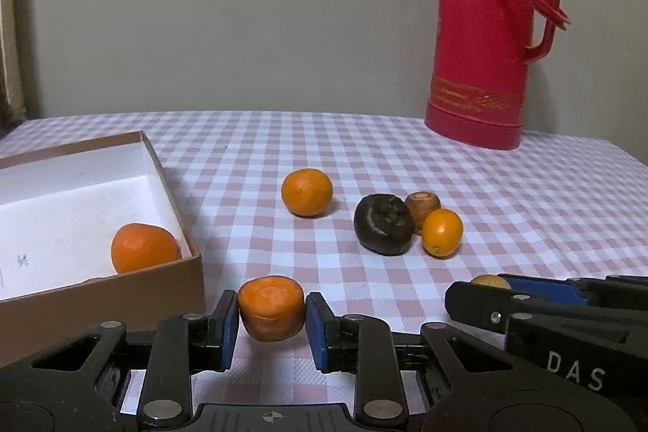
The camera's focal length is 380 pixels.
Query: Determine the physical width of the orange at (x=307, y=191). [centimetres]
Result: The orange at (x=307, y=191) is roughly 3.9 cm across.
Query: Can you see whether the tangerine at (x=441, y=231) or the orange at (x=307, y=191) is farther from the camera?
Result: Comparing the tangerine at (x=441, y=231) with the orange at (x=307, y=191), the object at greater depth is the orange.
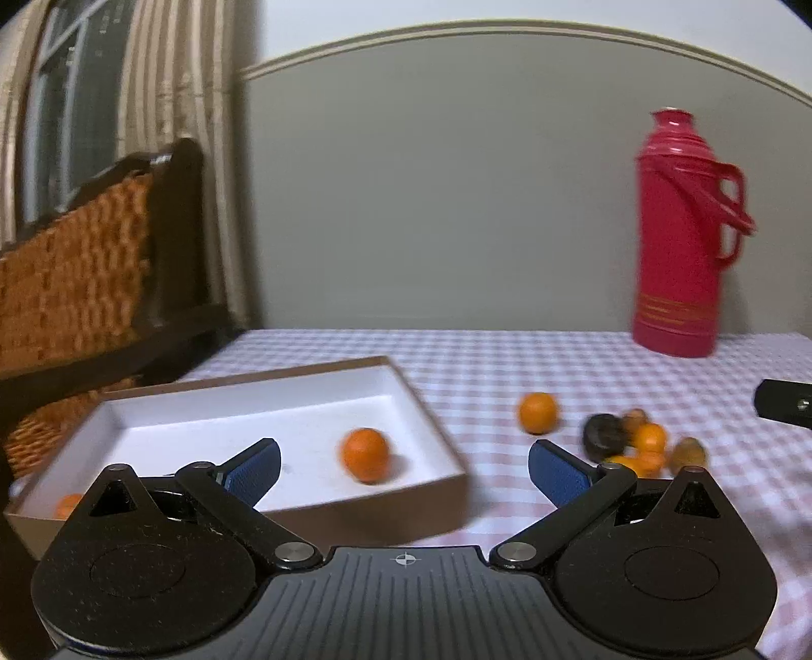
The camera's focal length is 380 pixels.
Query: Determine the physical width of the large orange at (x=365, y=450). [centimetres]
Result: The large orange at (x=365, y=450) is roughly 3.4 cm across.
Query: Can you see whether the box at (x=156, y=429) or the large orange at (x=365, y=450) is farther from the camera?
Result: Comparing the box at (x=156, y=429) with the large orange at (x=365, y=450), the object at greater depth is the box.
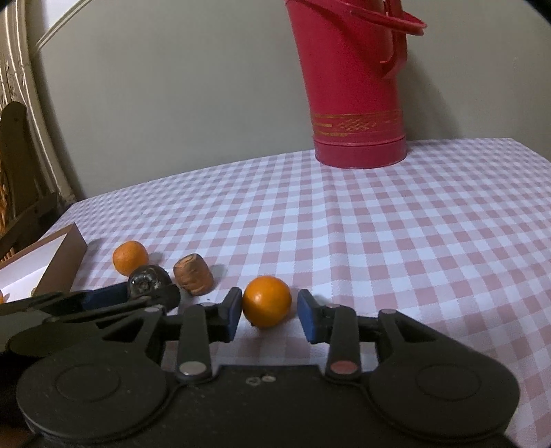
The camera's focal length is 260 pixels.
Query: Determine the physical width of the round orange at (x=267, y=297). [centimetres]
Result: The round orange at (x=267, y=297) is roughly 2.7 cm across.
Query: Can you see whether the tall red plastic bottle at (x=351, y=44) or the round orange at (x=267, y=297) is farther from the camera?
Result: Comparing the tall red plastic bottle at (x=351, y=44) with the round orange at (x=267, y=297), the object at greater depth is the tall red plastic bottle.
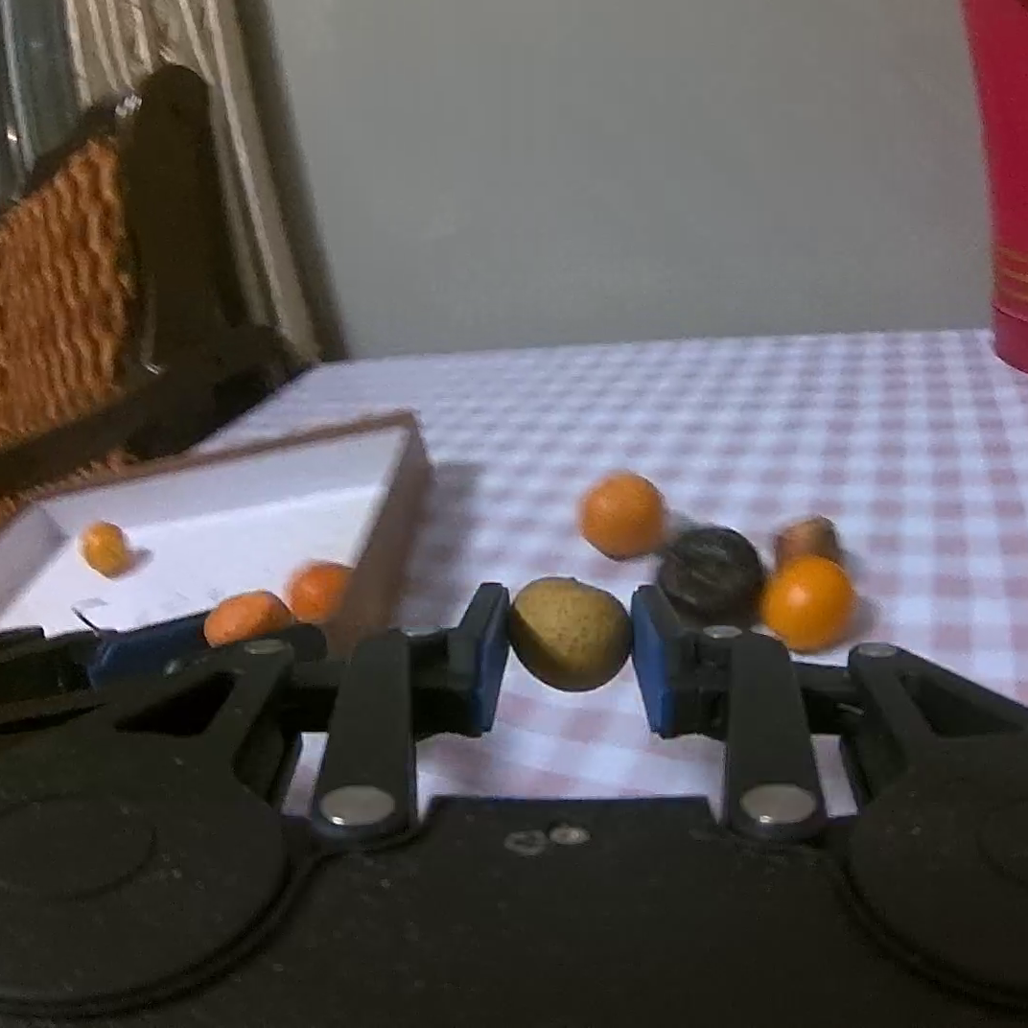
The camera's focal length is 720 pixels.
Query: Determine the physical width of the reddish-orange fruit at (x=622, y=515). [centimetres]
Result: The reddish-orange fruit at (x=622, y=515) is roughly 3.8 cm across.
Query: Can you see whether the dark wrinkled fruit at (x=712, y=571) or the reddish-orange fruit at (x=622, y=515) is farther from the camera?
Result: Comparing the dark wrinkled fruit at (x=712, y=571) with the reddish-orange fruit at (x=622, y=515), the object at greater depth is the reddish-orange fruit.
